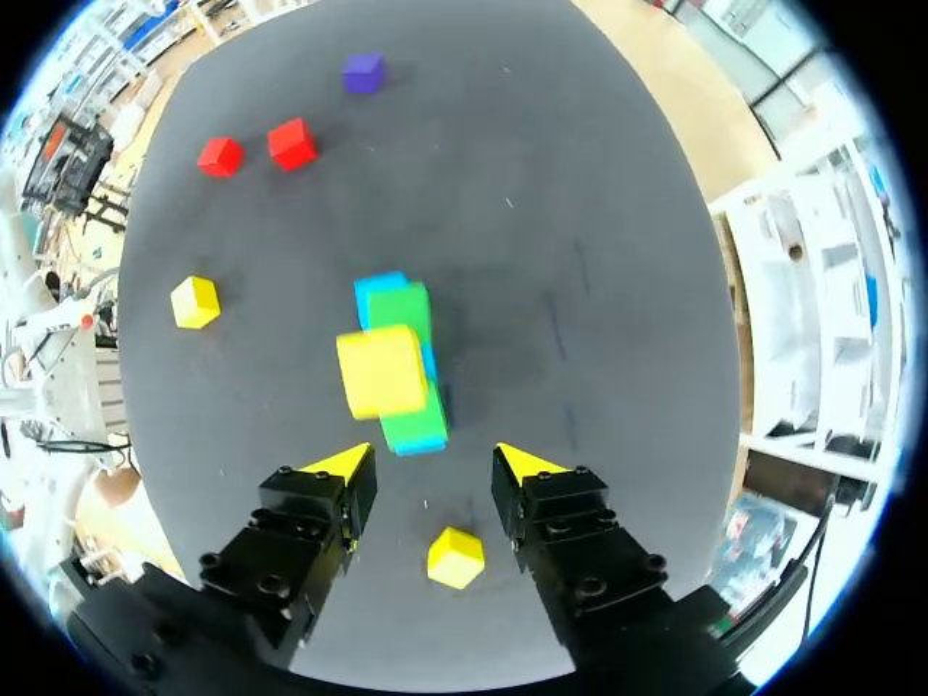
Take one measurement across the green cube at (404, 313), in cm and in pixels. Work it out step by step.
Physical size ≈ 3.0 cm
Endpoints: (369, 313), (429, 313)
Size in the image = 429 − 369 = 60 px
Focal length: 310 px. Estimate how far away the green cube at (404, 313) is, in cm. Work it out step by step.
Distance from the camera = focal length × physical size / size in the image = 310 × 3.0 / 60 = 15.5 cm
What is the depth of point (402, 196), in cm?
20.8
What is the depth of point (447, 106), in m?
0.211
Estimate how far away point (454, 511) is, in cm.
19.9
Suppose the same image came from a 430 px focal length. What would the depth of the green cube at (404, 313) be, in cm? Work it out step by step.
Distance from the camera = focal length × physical size / size in the image = 430 × 3.0 / 60 = 21.5 cm
